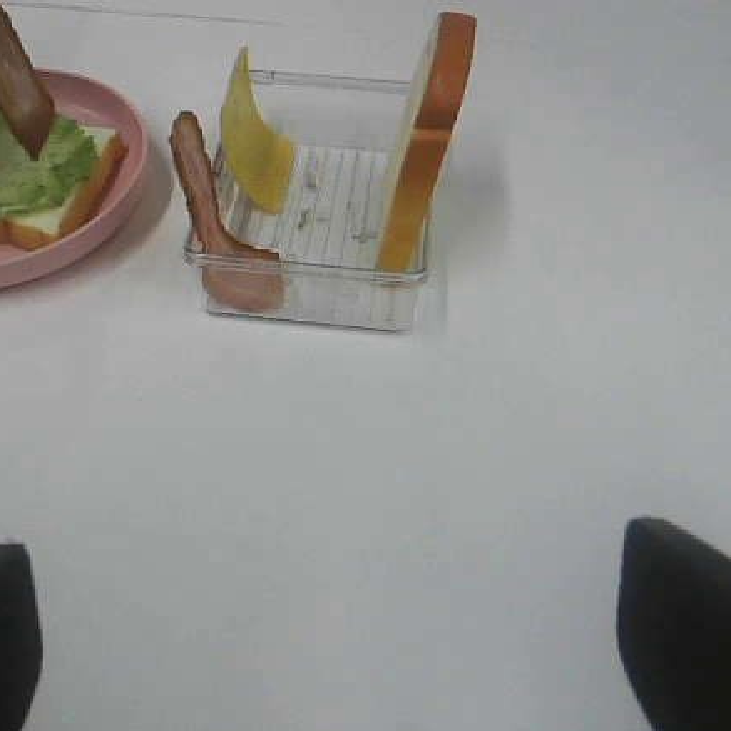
[request] Relative to the bacon at column 255, row 291, is the bread at column 437, row 91 on the left or the right in the image?
[A] left
[B] right
[reply] [B] right
[request] Does the bacon at column 255, row 291 need to move down or up in the image so that it reaches the bread at column 437, row 91?
[A] up
[B] down
[reply] [A] up
[request] Hey, if I nudge the gripper 76 centimeters forward, are the fingertips going to end up past the bacon at column 255, row 291?
[A] No
[B] Yes
[reply] [B] Yes
